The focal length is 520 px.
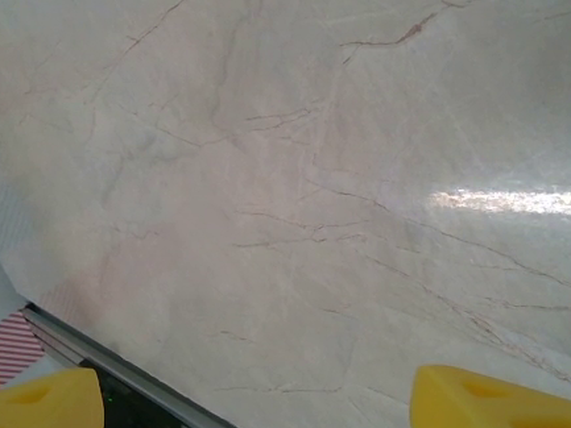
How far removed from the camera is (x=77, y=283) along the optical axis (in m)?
0.449

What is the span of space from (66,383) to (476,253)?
0.116m

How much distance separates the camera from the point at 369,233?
6.97 inches

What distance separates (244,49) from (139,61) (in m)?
0.067

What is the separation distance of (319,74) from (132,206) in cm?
17.2

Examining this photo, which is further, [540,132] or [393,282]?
[393,282]

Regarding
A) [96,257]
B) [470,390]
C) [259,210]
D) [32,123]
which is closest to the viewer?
[470,390]

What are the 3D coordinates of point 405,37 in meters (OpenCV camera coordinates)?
(0.030, -0.045, 0.133)

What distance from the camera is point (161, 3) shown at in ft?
0.617

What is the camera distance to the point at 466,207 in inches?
5.79

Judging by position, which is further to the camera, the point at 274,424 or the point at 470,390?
the point at 274,424

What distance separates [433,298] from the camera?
0.567 feet

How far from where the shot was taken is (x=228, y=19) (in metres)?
0.170

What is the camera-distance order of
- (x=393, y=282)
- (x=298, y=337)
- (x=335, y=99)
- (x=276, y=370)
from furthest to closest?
(x=276, y=370)
(x=298, y=337)
(x=393, y=282)
(x=335, y=99)

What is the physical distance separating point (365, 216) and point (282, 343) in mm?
104

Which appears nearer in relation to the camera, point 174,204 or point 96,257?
point 174,204

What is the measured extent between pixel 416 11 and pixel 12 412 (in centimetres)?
12.0

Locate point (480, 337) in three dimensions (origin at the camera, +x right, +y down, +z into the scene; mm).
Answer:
(61, 39, 167)

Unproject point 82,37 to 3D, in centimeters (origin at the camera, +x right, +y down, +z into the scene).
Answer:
(-9.7, -8.5, 23.8)

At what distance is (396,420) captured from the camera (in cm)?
22.1

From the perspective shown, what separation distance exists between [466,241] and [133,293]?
266 millimetres

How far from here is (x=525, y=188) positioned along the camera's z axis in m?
0.133

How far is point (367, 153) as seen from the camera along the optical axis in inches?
6.32
